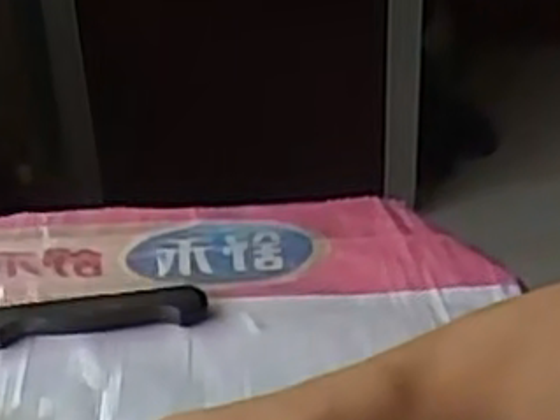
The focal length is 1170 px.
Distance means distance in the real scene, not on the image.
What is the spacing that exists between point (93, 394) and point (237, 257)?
0.367 feet

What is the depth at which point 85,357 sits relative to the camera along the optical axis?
479 mm

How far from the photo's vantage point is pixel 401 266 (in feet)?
1.754

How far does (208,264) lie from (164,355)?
0.069m

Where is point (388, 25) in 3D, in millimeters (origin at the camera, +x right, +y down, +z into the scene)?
(248, -423, 2755)

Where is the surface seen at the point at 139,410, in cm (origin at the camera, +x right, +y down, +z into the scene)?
(-5.5, 7.9, 45.4)

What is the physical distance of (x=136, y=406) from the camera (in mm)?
455

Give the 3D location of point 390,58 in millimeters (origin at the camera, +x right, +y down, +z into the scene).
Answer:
(258, -355, 2821)

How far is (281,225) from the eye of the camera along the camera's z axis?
22.16 inches

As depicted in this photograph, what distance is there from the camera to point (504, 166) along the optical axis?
249.0 cm

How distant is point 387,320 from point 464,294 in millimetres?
38

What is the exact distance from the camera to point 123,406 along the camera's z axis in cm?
45.5

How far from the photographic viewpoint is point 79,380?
0.466 meters

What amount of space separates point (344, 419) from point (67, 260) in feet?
0.811

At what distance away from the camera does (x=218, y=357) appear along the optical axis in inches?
18.92

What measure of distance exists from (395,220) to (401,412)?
231 mm

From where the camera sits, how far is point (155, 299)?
49.7cm
